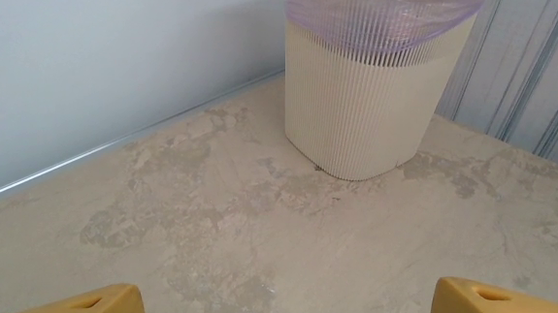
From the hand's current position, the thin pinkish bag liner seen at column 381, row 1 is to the right.
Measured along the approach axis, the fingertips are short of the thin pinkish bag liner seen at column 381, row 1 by 37.2cm.
